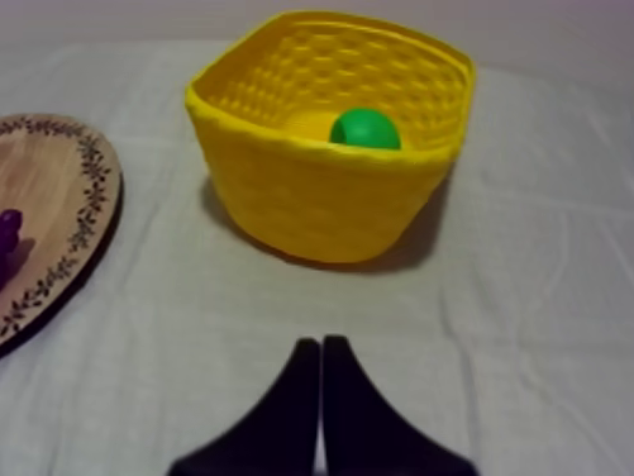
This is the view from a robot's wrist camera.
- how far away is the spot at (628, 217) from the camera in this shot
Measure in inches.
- Around 16.8 inches.
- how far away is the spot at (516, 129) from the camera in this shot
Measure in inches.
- Around 20.2 inches.
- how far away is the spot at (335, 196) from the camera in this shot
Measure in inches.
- Around 11.4 inches.
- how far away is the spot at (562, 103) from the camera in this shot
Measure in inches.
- Around 22.9 inches.
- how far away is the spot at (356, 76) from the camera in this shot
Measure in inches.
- Around 17.9 inches.
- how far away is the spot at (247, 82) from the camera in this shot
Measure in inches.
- Around 15.3 inches.
